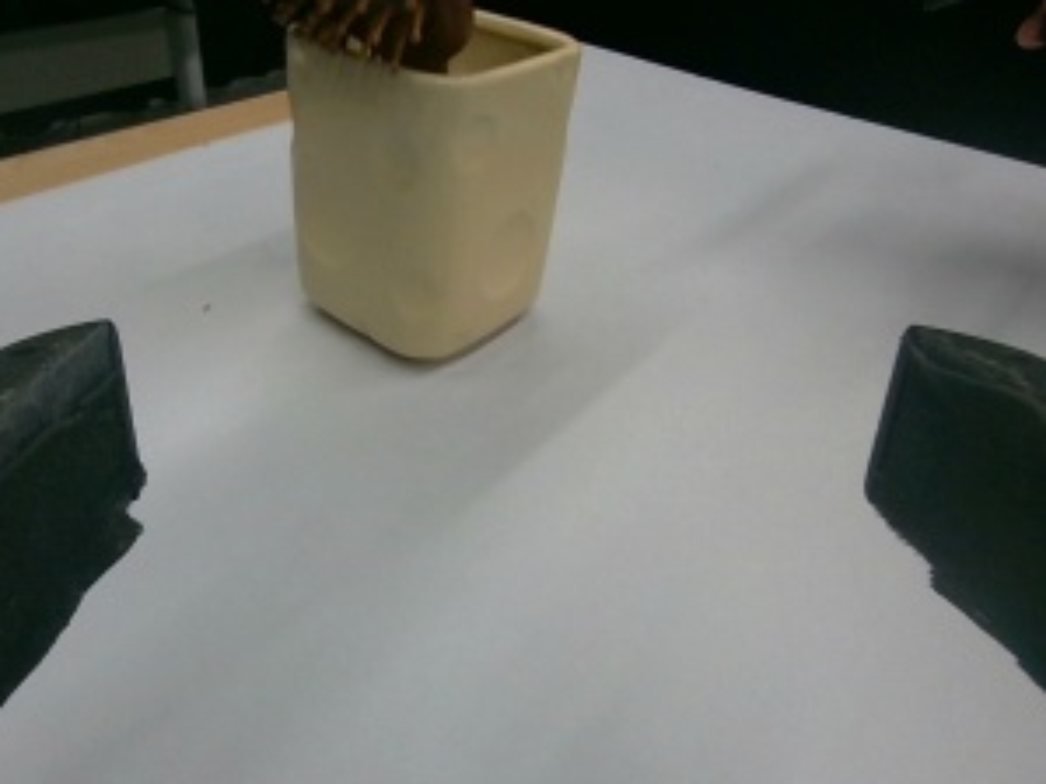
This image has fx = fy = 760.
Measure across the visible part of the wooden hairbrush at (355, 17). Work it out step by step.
Actual size: about 6.1 cm
Edge pixels: (278, 17), (470, 17)
Size in pixels = 470 - 278 = 192 px
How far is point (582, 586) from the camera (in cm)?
22.0
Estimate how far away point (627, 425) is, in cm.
27.7
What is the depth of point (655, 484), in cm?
25.5
